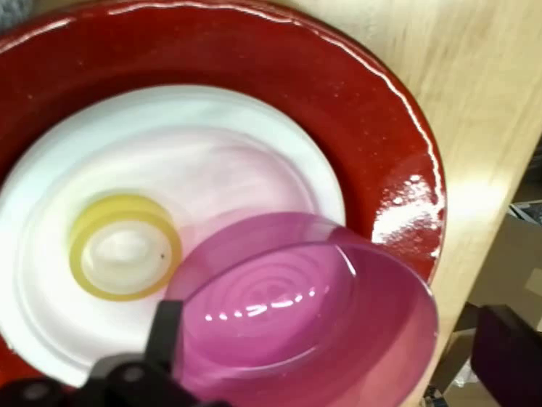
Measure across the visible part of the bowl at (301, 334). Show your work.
Actual size ≈ 11.8 cm
Edge pixels: (181, 266), (413, 386)
Apparent size = √((413 - 181)² + (386 - 266)²) = 261 px
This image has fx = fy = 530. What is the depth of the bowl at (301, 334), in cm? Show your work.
Distance = focal length × actual size / apparent size = 530 × 11.8 / 261 = 24.0 cm
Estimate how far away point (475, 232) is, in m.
0.302
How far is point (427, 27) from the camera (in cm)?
22.2
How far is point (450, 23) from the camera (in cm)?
22.3
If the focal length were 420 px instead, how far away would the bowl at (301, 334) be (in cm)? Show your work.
Distance = focal length × actual size / apparent size = 420 × 11.8 / 261 = 19.0 cm
